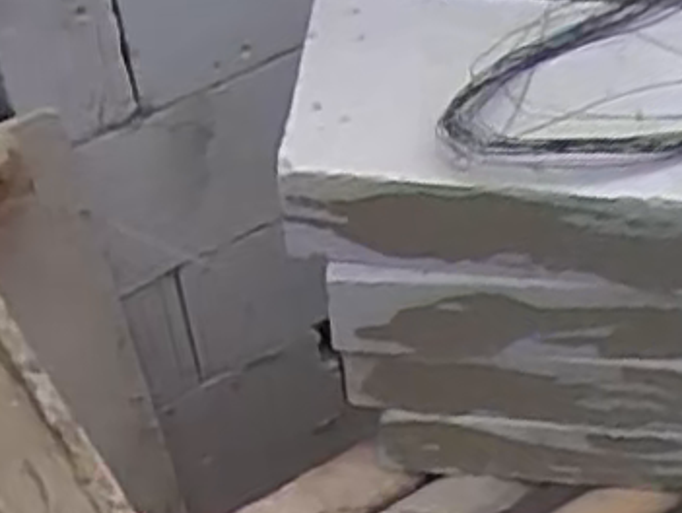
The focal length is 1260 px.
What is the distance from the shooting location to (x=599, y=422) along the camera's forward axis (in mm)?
1089

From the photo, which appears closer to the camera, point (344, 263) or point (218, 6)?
point (344, 263)

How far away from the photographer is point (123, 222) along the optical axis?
116.8 centimetres

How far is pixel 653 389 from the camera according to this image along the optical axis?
1.045 meters

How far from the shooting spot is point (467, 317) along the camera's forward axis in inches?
39.38

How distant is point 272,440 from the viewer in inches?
60.74

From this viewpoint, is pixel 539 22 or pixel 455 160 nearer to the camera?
pixel 455 160

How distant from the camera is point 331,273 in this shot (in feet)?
3.179

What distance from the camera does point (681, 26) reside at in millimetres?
972

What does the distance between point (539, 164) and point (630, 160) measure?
7.2 centimetres

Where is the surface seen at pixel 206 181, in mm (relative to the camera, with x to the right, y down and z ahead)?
(-126, -70, 1209)

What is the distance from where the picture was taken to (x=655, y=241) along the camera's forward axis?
0.901m

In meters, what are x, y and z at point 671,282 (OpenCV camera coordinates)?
(0.248, 0.020, 0.935)

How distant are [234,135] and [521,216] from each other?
38.0cm

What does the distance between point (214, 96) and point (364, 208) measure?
299 mm

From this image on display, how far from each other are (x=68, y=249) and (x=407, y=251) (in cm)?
37.4

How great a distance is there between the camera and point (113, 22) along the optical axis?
105.4 cm

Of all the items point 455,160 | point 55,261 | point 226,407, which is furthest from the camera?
point 226,407

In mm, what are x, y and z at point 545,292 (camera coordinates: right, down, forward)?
(158, 28, 966)

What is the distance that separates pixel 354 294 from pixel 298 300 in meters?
0.443

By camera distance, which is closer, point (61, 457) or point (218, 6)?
point (61, 457)

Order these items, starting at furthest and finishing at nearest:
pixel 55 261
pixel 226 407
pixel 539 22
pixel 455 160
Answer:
1. pixel 226 407
2. pixel 55 261
3. pixel 539 22
4. pixel 455 160

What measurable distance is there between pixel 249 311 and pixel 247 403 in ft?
0.480
